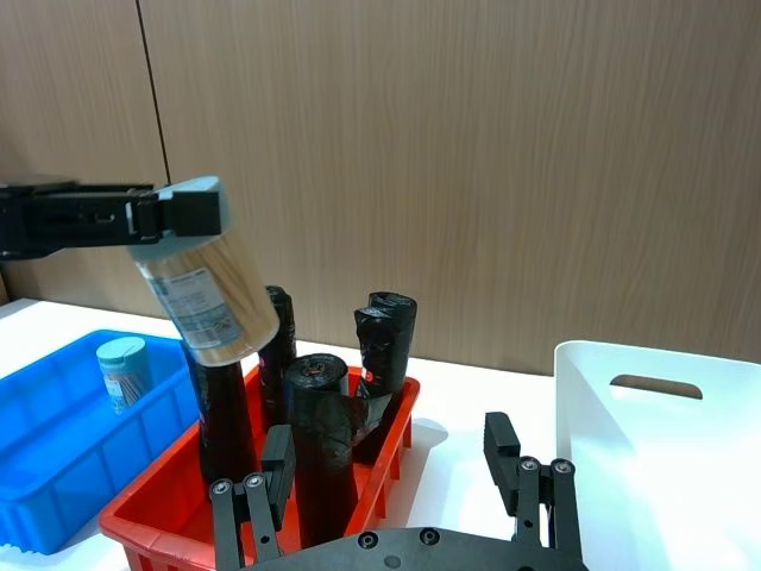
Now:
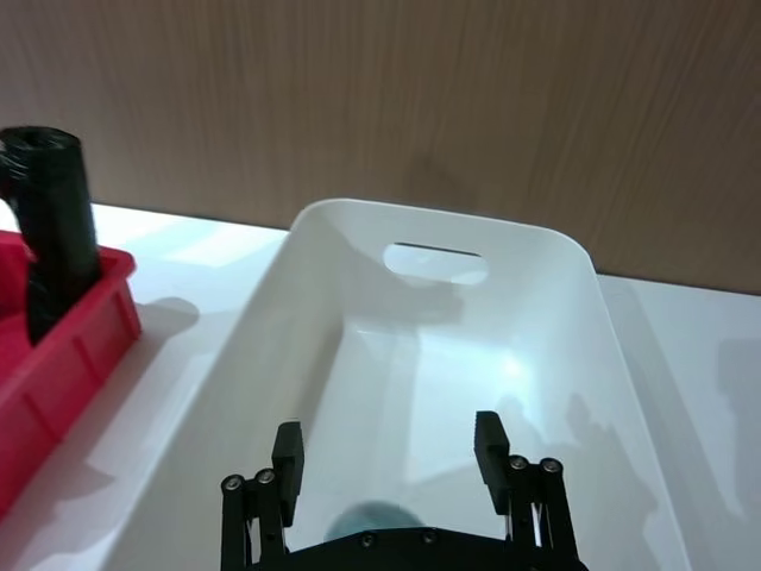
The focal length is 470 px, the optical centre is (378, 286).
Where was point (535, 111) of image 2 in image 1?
[712, 274]
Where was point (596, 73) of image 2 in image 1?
out of view
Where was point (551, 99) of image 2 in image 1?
[725, 266]
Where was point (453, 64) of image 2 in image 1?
[641, 244]
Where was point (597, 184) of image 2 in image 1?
out of view
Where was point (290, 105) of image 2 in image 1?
[509, 274]
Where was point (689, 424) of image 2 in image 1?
out of view
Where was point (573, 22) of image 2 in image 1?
[739, 213]
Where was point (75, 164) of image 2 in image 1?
[413, 315]
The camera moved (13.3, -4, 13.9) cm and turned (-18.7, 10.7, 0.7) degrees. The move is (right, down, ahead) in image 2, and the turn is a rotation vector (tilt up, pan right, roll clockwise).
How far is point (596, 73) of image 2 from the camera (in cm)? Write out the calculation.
Same point in image 1: out of view, so can't triangulate
Depth by eye ≈ 37.1 cm
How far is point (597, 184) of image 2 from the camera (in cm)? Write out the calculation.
Same point in image 1: out of view, so can't triangulate
Depth by eye ≈ 43.0 cm
